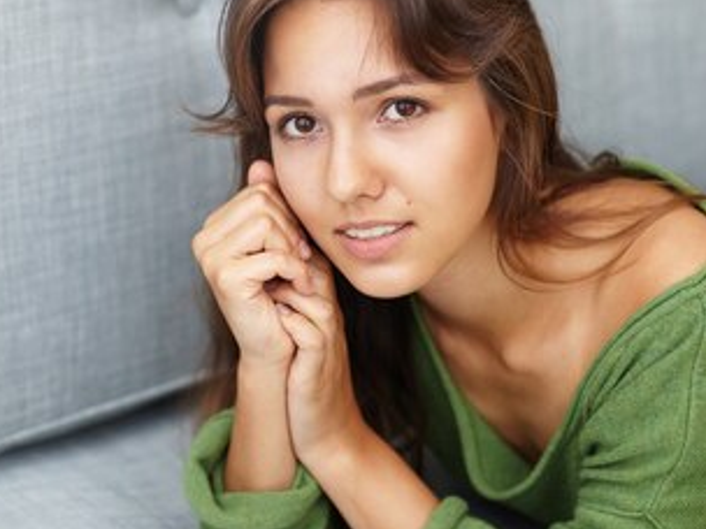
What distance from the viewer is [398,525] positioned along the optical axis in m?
1.28

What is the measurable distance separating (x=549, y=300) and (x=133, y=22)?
0.39 m

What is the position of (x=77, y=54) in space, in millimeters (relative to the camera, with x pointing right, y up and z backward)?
(-212, 162, -1396)

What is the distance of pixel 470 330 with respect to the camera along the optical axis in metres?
1.42

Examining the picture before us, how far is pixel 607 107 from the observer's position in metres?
1.75

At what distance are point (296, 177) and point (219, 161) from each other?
0.27 metres

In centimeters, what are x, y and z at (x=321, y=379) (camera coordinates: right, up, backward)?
(-2, -8, -129)

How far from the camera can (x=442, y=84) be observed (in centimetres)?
121

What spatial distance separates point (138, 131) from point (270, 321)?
0.25 m

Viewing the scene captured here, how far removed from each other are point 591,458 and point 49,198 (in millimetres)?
459

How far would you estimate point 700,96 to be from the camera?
1833 mm

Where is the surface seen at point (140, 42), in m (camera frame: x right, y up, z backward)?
(-0.17, 0.18, -1.44)

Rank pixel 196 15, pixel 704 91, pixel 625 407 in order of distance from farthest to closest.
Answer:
1. pixel 704 91
2. pixel 196 15
3. pixel 625 407

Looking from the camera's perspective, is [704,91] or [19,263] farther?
[704,91]

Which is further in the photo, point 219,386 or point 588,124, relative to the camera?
point 588,124

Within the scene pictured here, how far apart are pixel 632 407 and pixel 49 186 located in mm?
477

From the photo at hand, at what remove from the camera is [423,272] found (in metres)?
1.23

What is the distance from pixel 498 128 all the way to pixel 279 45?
6.6 inches

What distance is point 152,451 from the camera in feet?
5.03

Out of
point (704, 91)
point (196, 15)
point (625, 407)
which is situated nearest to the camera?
point (625, 407)

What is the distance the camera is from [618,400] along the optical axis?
4.13 ft

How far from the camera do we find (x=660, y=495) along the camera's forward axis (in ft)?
4.02
